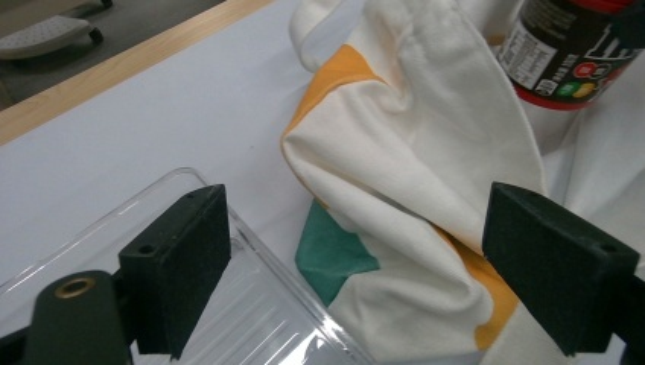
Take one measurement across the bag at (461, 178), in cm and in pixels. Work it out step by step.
True span: about 10.3 cm
Edges: (315, 197), (543, 168)
Apparent span = sqrt((543 - 315)^2 + (197 - 168)^2) = 230 px
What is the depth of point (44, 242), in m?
0.237
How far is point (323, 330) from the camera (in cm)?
18.5
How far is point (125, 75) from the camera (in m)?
0.381
